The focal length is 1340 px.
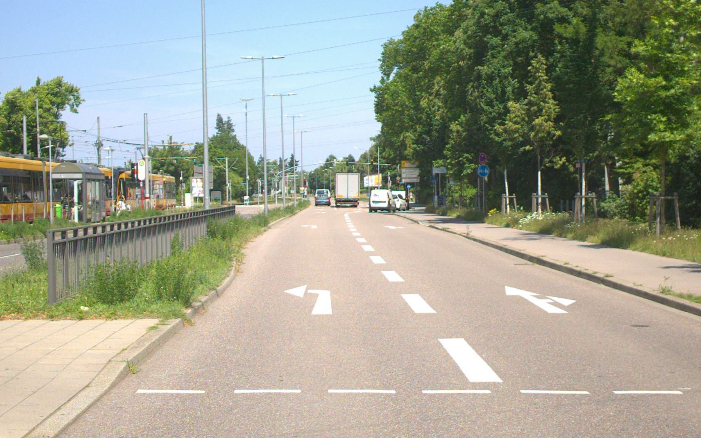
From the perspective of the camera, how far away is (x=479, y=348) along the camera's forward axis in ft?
42.0

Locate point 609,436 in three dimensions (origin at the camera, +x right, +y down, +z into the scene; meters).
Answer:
(1.62, 1.35, 8.38)

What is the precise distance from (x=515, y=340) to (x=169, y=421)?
220 inches

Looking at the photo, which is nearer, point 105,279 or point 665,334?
point 665,334

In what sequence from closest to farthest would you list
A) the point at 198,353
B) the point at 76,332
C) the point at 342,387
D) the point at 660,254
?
1. the point at 342,387
2. the point at 198,353
3. the point at 76,332
4. the point at 660,254

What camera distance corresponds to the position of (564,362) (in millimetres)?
11771

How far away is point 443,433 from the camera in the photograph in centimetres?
840

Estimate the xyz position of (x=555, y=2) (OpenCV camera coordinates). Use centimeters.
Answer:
(905, -951, 5918)

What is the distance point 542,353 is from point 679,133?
18778mm

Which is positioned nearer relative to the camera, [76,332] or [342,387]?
[342,387]

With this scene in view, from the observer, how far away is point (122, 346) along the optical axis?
12.1 m

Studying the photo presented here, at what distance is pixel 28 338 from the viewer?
41.5 ft

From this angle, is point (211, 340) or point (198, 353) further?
point (211, 340)

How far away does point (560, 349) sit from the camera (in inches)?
500

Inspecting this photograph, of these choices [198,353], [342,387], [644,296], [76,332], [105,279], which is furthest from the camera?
[644,296]

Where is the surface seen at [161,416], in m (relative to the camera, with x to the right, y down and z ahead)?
(-1.26, 1.31, 8.94)

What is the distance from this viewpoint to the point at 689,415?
9127 mm

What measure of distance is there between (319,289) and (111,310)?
584 cm

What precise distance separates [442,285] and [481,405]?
39.8 ft

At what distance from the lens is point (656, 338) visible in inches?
545

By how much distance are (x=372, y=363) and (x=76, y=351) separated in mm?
2590

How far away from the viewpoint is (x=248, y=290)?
20.1m

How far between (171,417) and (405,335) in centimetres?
540
